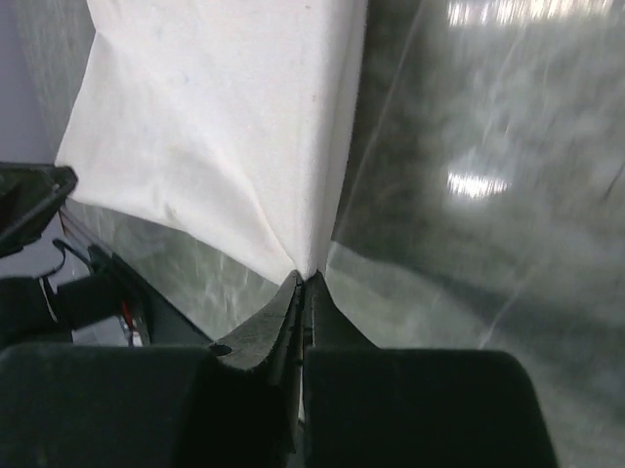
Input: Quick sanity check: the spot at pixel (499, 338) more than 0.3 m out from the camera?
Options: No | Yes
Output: No
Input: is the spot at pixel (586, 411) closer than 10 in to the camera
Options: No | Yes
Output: Yes
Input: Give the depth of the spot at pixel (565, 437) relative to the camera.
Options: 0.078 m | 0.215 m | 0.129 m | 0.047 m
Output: 0.129 m
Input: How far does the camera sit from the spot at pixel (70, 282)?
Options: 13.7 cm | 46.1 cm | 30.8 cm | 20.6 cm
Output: 46.1 cm
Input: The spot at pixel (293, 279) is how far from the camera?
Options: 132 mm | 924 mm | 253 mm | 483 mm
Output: 132 mm
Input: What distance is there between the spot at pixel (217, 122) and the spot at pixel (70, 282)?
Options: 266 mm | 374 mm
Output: 374 mm
